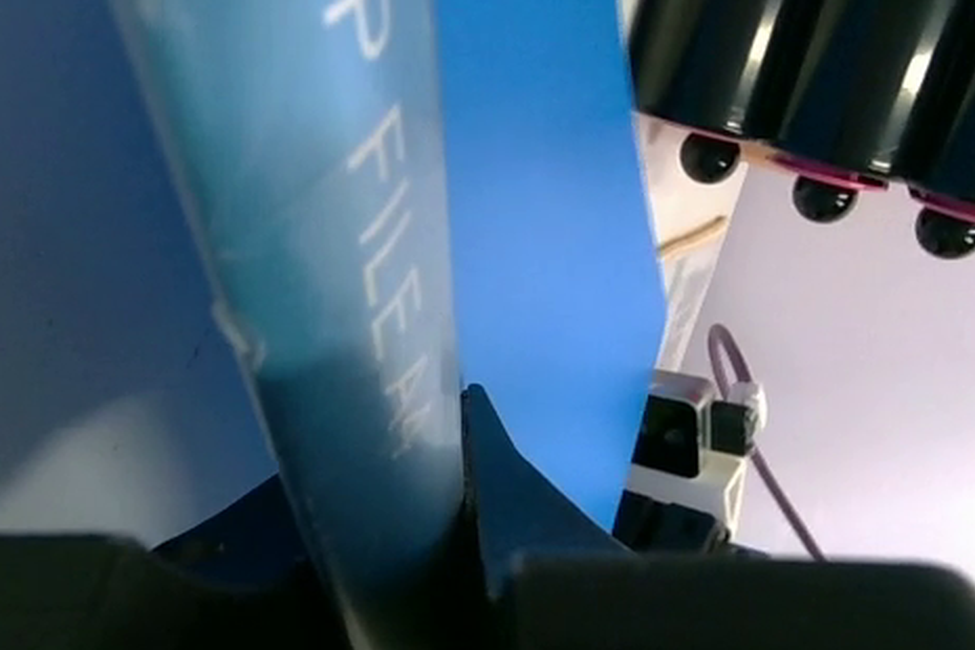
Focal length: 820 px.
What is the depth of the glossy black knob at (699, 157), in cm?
40.3
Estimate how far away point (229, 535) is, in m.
0.079
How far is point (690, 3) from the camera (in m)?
0.328
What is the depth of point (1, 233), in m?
0.114
